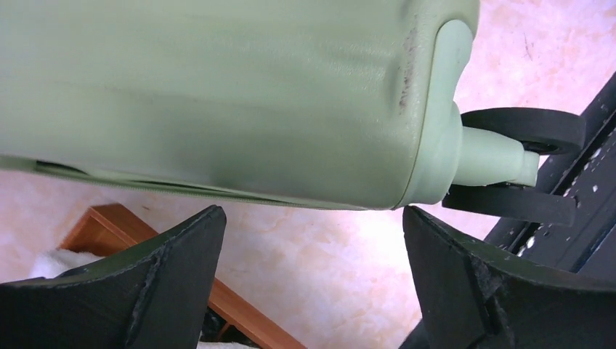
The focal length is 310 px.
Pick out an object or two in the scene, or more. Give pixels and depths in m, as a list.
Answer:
- black wheel (523, 131): 0.135 m

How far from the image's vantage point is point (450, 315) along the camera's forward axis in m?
0.10

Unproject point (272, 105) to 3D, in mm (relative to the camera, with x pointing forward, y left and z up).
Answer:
(108, 14, 24)

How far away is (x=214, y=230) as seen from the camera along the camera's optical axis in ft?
0.44

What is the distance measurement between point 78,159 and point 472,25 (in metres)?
0.16

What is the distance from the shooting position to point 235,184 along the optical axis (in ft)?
0.39

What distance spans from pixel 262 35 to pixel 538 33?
1.275 ft

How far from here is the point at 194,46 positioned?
10.8 cm

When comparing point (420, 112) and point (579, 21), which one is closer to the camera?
point (420, 112)

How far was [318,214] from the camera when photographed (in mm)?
347

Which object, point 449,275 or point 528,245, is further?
point 528,245

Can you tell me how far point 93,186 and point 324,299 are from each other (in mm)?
284

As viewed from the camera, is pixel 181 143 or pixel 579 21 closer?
pixel 181 143

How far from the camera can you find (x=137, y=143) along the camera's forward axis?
0.11 meters

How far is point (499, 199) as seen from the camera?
0.436 feet

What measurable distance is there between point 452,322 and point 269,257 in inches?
10.57

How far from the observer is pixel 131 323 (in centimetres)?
7.3

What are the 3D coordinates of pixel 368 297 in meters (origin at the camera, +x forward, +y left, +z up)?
(0.346, -0.061, -0.136)
